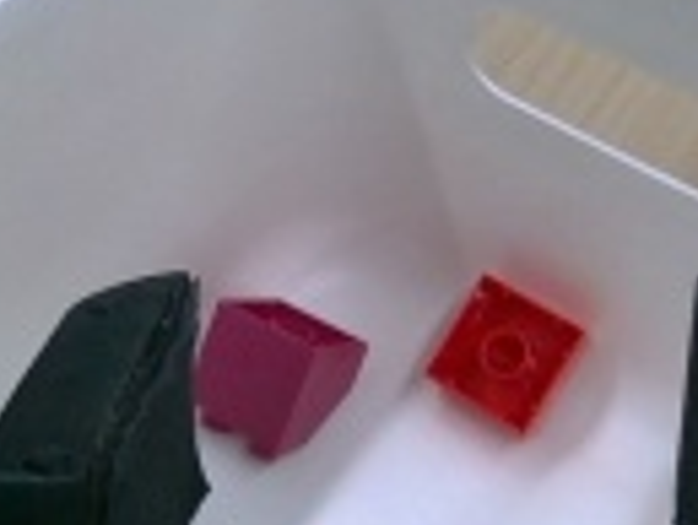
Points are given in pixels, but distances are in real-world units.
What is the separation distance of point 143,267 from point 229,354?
36 millimetres

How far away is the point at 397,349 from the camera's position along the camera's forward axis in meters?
0.329

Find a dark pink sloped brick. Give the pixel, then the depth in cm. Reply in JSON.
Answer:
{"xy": [278, 376], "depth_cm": 29.8}

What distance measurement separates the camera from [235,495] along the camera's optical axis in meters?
0.304

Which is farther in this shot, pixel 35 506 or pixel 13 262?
pixel 13 262

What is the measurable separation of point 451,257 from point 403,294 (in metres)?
0.019

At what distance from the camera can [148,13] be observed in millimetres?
239

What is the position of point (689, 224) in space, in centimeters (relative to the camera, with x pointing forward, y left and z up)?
(26.7, -7.7, 0.8)

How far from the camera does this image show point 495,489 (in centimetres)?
30.8

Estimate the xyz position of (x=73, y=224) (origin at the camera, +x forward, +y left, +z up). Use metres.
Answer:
(0.252, 0.059, 0.008)

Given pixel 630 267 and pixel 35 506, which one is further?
pixel 630 267

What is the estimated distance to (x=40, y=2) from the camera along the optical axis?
8.37 inches

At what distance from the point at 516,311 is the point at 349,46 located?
81mm

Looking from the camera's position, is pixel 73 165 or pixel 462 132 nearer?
pixel 73 165

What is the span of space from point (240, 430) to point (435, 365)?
0.176ft

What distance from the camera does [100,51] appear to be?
23.3 cm

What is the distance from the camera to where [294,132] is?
29.7 centimetres

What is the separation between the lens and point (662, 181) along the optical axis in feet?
0.864

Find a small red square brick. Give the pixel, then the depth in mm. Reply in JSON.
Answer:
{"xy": [505, 349], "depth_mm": 306}
